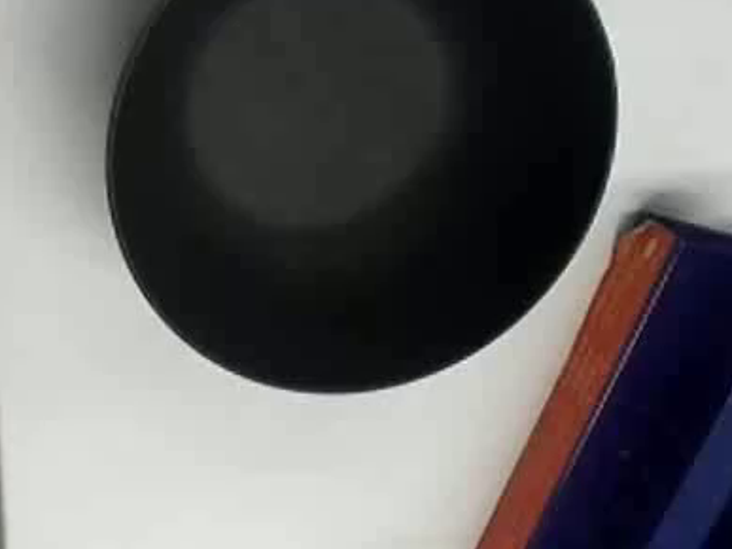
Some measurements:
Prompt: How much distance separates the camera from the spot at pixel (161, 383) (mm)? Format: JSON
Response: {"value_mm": 535}

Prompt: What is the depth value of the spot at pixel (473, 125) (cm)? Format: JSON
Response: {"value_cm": 52.1}

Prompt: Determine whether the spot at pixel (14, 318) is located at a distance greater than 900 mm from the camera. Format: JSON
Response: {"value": false}

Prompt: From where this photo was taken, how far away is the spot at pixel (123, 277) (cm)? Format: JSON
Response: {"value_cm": 52.0}

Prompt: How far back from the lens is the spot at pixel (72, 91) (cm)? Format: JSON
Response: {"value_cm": 49.1}

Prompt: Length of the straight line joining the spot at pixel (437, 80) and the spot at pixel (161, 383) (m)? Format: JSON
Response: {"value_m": 0.154}

